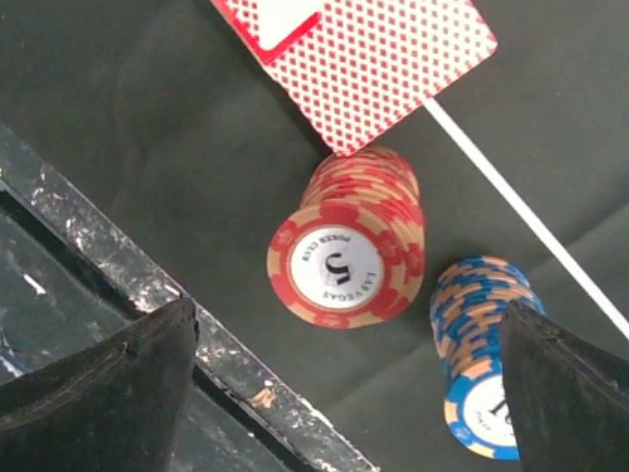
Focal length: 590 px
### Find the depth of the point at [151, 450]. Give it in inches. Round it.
5 in

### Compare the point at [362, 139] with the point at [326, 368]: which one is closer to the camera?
The point at [362, 139]

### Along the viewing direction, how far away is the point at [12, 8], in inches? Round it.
9 in

